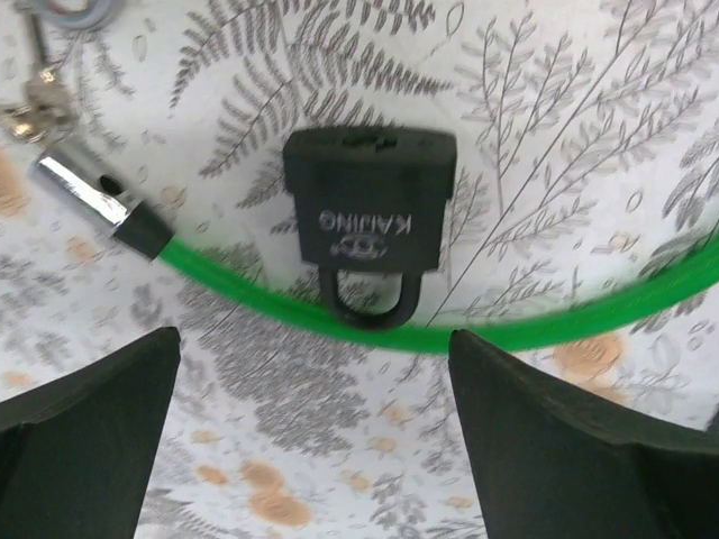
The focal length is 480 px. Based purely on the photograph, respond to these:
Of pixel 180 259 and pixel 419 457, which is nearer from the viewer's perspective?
pixel 180 259

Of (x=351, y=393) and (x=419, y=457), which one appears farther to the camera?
(x=419, y=457)

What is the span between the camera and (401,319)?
20.5 cm

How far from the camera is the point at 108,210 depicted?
18.8cm

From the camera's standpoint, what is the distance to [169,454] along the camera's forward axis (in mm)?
323

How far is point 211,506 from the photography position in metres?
0.357

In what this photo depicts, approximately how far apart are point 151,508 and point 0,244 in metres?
0.252

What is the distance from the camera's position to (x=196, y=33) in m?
0.163

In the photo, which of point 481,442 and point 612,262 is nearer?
point 481,442

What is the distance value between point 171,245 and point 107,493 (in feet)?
0.427

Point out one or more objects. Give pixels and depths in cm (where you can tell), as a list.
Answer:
- green cable (562,320)
- padlock (369,202): 16.1 cm

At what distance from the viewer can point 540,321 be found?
0.693 feet

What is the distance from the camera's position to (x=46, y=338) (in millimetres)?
271

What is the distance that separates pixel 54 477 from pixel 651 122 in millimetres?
186

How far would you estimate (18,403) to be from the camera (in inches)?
3.22

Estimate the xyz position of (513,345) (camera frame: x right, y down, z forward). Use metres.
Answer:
(0.066, 0.033, 0.213)

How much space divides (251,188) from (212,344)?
99mm

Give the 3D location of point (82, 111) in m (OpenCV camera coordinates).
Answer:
(-0.111, -0.063, 0.184)
